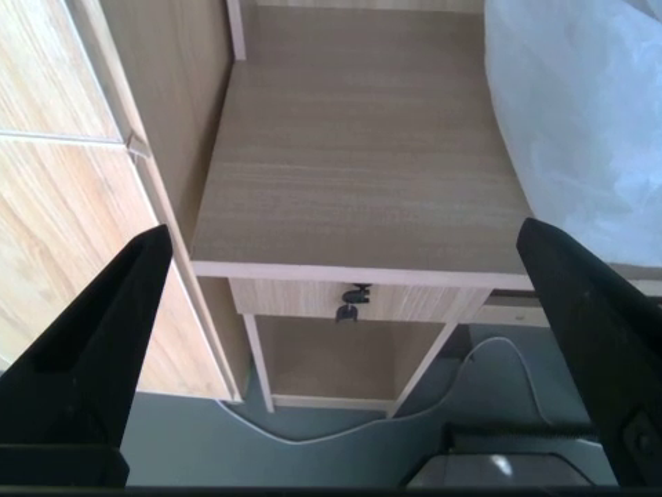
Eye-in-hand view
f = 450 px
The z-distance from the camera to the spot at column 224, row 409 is 102.2 centimetres.
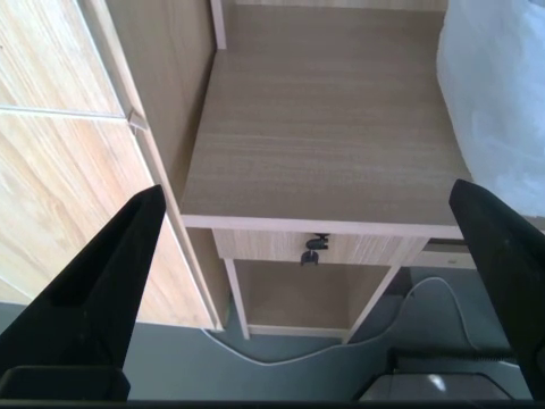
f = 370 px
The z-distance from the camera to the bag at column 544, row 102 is 34.9 centimetres.
